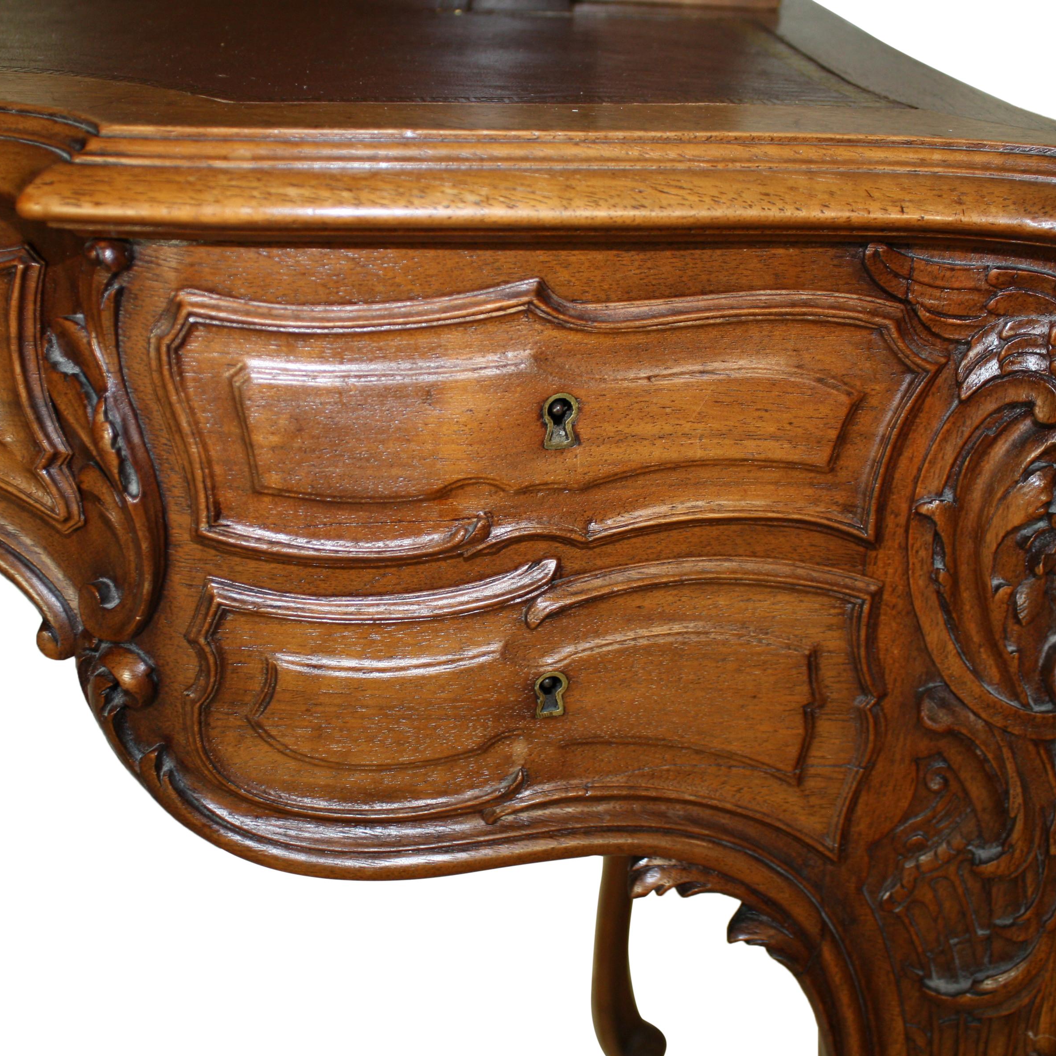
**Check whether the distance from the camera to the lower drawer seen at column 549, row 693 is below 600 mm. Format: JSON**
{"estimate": false}

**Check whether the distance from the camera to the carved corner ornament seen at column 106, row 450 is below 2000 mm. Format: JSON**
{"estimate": true}

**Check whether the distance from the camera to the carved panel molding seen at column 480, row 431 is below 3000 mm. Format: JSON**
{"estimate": true}

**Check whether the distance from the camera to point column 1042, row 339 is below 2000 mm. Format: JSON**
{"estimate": true}

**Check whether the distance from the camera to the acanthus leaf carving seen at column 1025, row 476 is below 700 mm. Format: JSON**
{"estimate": false}

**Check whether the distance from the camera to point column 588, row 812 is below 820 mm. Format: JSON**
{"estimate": false}

